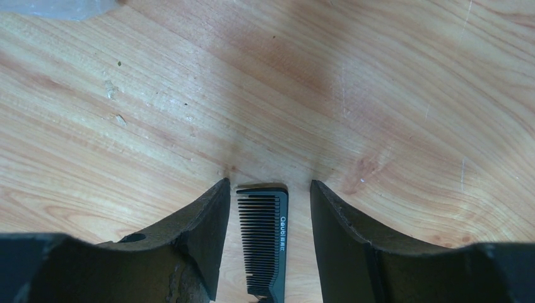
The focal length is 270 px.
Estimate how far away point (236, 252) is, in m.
0.182
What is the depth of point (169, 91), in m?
0.124
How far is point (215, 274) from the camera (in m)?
0.108
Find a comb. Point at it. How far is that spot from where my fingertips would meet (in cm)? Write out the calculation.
Where the fingertips would meet: pixel (269, 186), depth ≈ 14.9 cm
Comb: pixel (265, 240), depth ≈ 16.9 cm
Forward = object depth − fingertip depth = 16.9 − 14.9 = 2.0 cm
Right of the fingertips ≈ -0.3 cm
Down from the fingertips ≈ 3.6 cm
Straight-line distance = √(forward² + right² + down²) = √(2.0² + (-0.3)² + 3.6²) = 4.1 cm
